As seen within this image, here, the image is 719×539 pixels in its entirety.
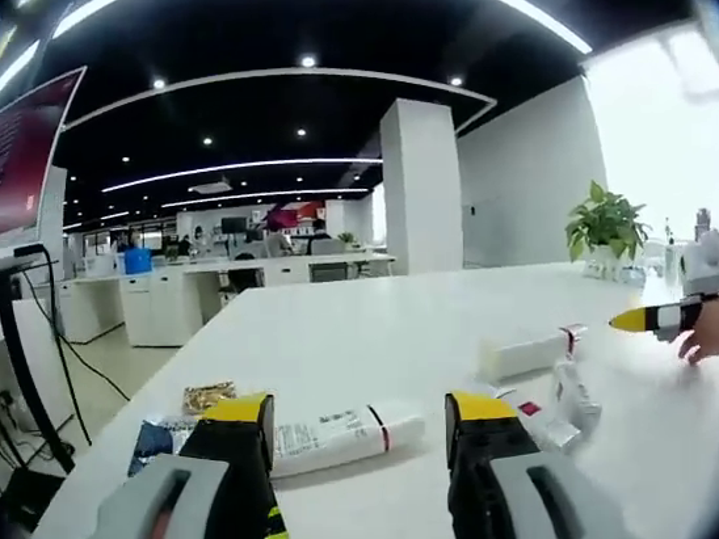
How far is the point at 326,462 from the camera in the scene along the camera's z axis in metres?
0.158

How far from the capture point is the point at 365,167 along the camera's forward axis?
486.5cm

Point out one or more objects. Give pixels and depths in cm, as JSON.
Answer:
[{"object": "white table", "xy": [357, 331], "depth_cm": 48.1}, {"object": "fallen white tube", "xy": [336, 434], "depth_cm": 16.8}]

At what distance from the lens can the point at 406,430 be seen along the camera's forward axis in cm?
17.8

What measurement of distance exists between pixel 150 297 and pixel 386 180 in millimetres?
2838

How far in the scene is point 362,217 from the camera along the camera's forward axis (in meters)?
4.827

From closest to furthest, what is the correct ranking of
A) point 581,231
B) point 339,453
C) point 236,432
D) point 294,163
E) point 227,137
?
point 236,432, point 339,453, point 581,231, point 227,137, point 294,163

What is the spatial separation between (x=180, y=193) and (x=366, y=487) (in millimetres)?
5607

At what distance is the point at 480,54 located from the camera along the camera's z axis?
6.066ft

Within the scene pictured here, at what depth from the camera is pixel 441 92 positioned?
268.2 centimetres

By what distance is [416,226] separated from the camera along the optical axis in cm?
272.7

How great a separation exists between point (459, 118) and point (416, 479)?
155.61 inches

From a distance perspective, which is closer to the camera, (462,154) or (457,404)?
(457,404)

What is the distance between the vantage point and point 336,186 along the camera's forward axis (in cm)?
497.8

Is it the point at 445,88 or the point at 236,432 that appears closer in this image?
the point at 236,432

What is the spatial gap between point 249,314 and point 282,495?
536 millimetres

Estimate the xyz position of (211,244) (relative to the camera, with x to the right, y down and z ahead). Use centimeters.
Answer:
(-273.6, -45.9, 460.3)

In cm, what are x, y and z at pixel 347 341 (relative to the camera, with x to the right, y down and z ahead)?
(-2.0, 11.6, 43.4)
